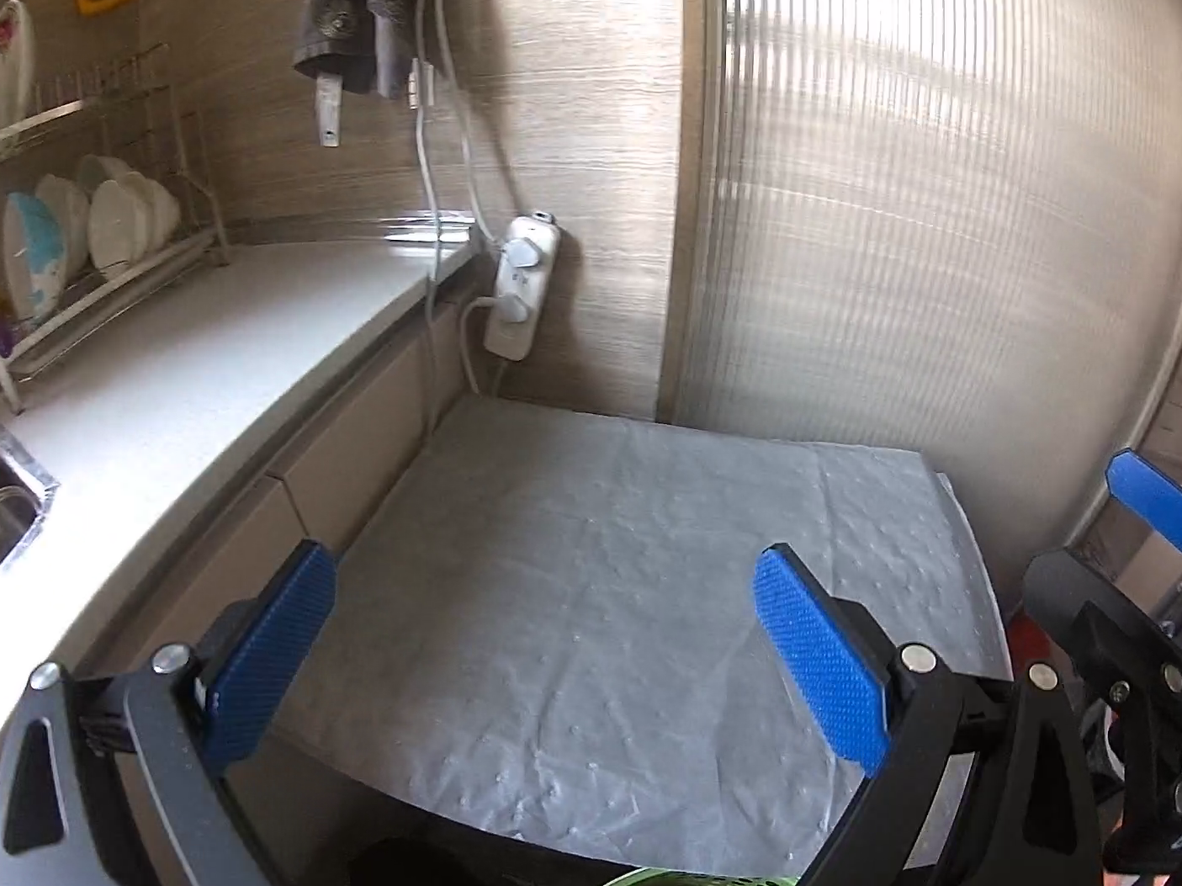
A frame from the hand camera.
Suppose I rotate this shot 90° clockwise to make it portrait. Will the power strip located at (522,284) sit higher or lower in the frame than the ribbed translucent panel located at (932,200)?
higher
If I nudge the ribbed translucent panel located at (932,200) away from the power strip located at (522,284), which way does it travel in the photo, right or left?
right
